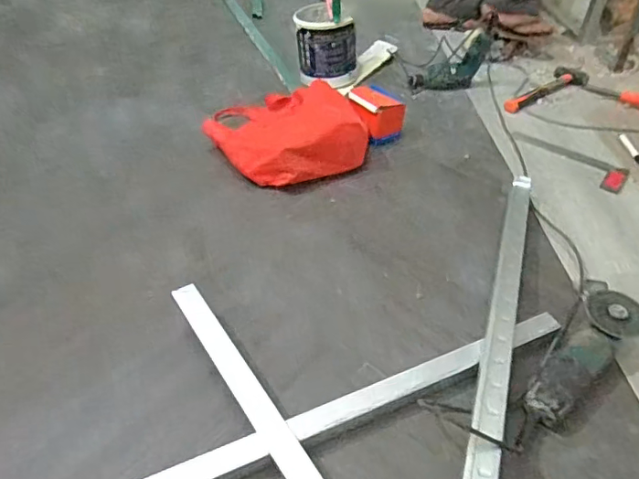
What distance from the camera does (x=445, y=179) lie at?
4.136 ft

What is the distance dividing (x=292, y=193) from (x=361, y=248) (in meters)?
0.220

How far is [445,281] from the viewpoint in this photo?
3.326ft

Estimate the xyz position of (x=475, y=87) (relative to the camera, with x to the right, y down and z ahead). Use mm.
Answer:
(474, -462, 1602)

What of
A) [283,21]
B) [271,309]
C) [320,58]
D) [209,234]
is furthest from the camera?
[283,21]

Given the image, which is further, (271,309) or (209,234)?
(209,234)

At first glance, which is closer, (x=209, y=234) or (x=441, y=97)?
(x=209, y=234)

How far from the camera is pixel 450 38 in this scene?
5.574 ft

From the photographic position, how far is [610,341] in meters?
0.852

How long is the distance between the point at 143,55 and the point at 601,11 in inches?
60.56

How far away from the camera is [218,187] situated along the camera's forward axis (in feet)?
3.825

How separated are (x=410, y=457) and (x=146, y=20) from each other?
169.8 cm

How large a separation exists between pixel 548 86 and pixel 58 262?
1413mm

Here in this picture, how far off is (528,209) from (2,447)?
1.027 metres

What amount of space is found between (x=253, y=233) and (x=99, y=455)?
0.492 metres

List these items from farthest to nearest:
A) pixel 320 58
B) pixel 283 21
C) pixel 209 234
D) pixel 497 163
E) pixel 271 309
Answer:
pixel 283 21, pixel 320 58, pixel 497 163, pixel 209 234, pixel 271 309

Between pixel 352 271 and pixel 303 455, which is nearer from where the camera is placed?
pixel 303 455

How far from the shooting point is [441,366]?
0.825 metres

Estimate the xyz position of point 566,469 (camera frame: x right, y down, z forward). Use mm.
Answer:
(344, 320, 735)

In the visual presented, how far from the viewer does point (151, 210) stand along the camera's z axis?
108.9 cm

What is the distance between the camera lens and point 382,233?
1.088m

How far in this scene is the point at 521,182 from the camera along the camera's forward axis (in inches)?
46.59

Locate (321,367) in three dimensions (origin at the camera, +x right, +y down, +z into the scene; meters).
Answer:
(0.003, 0.207, 0.856)
